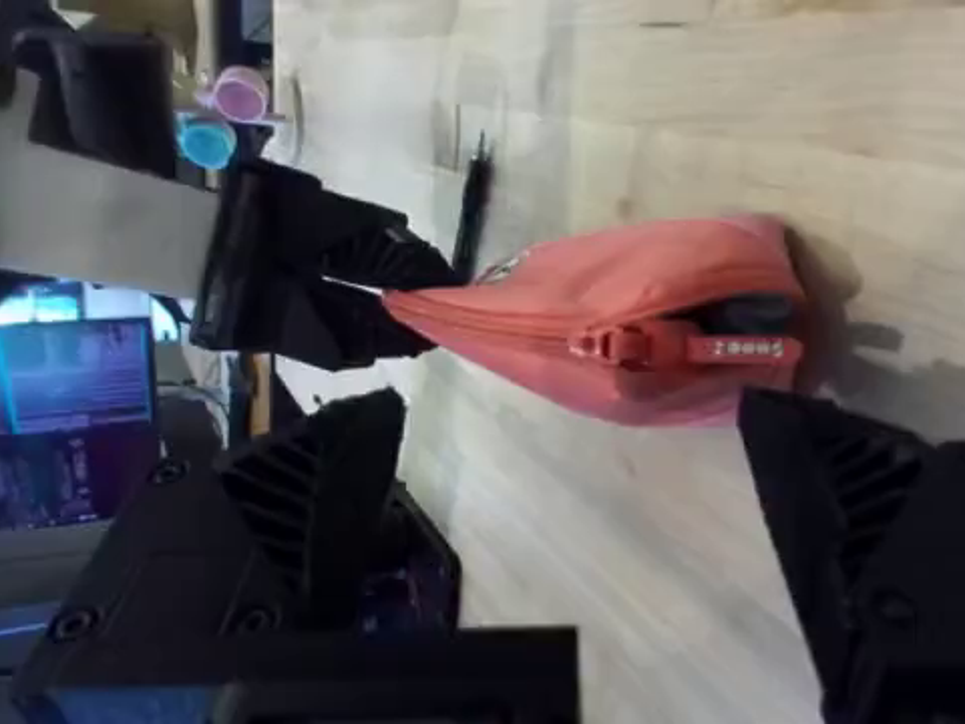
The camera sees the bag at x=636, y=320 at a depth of 0.237 meters.
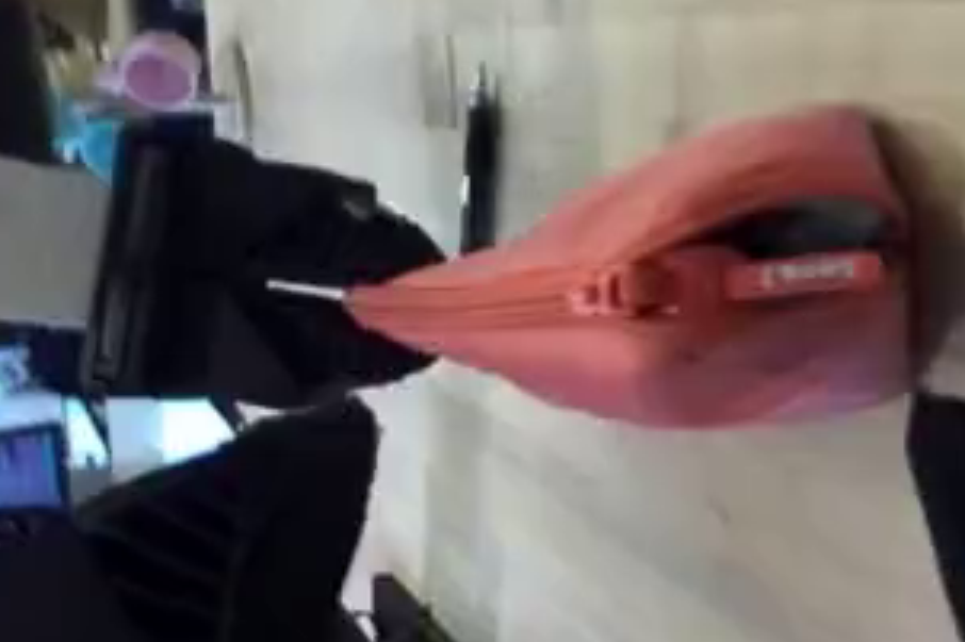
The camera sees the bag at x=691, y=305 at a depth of 0.269 meters.
